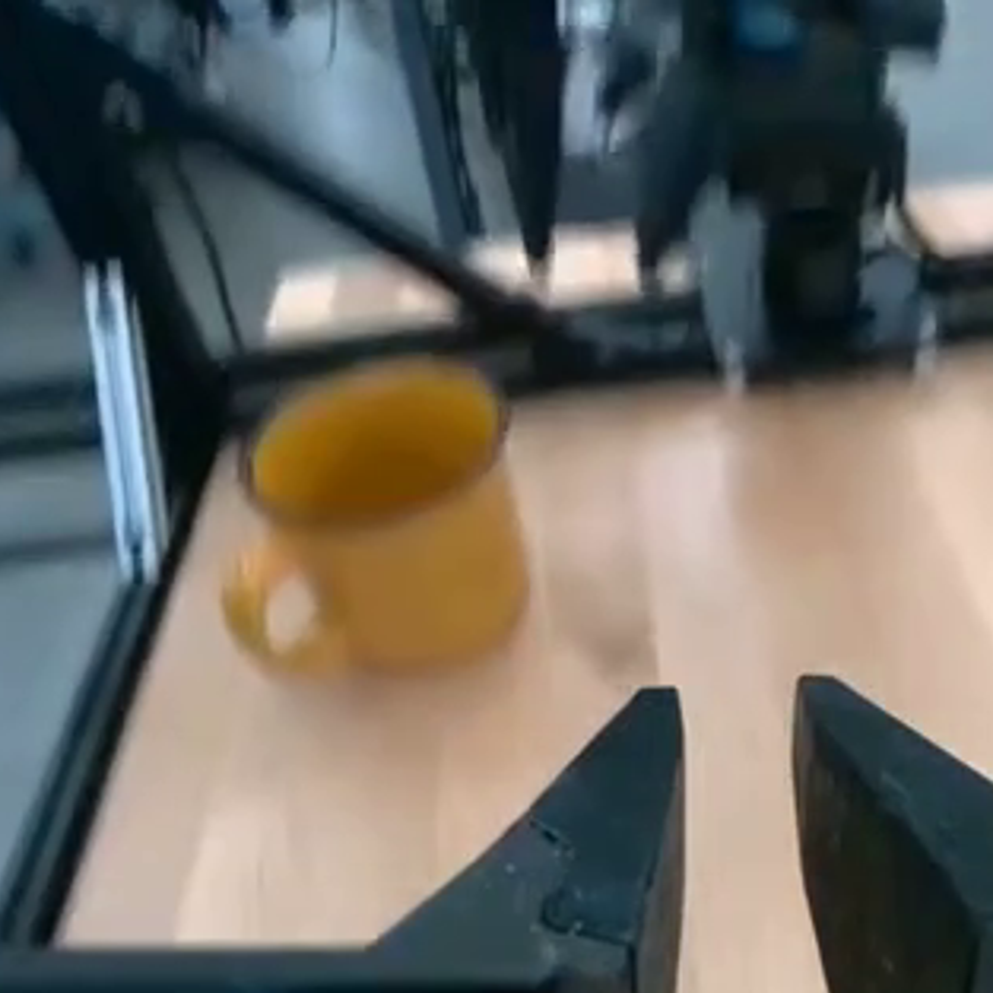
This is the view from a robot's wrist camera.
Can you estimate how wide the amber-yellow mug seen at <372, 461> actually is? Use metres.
0.106 metres

